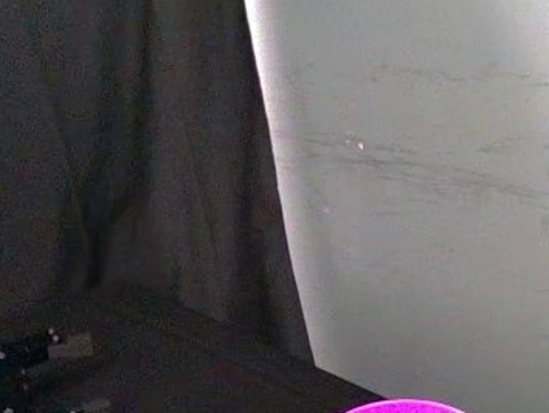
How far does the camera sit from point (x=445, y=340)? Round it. about 89 cm
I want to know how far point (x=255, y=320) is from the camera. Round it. about 104 cm
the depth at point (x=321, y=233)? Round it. about 104 cm
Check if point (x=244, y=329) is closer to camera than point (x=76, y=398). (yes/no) no
